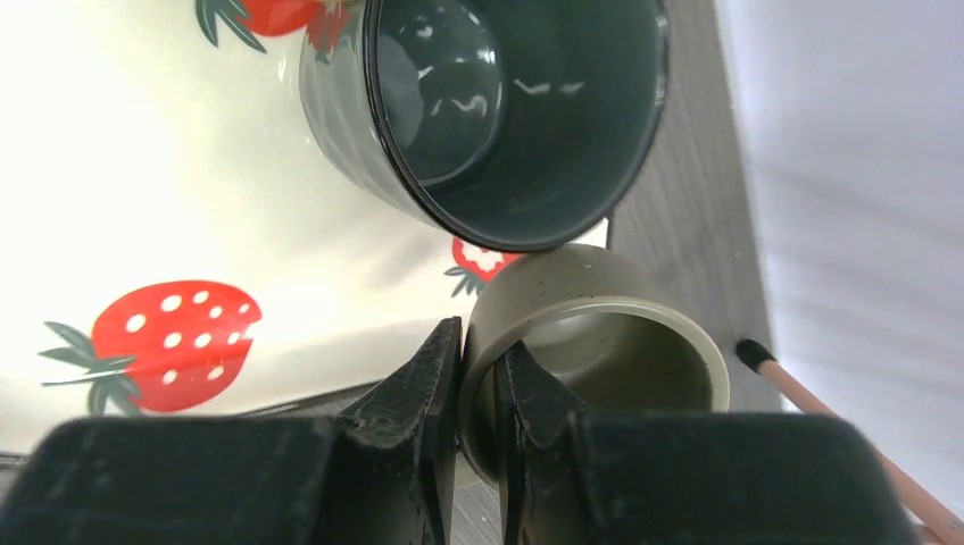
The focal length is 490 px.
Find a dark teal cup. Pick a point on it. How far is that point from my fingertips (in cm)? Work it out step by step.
Where the fingertips would meet: pixel (474, 329), depth ~ 14.9 cm
Dark teal cup: pixel (483, 102), depth ~ 20.2 cm
Forward = object depth - fingertip depth = 20.2 - 14.9 = 5.3 cm
Right of the fingertips ~ 0.3 cm
Down from the fingertips ~ -8.8 cm
Total distance = sqrt(forward**2 + right**2 + down**2) = sqrt(5.3**2 + 0.3**2 + (-8.8)**2) = 10.3 cm
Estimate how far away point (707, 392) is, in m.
0.124
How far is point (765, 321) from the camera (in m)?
0.394
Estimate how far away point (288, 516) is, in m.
0.030
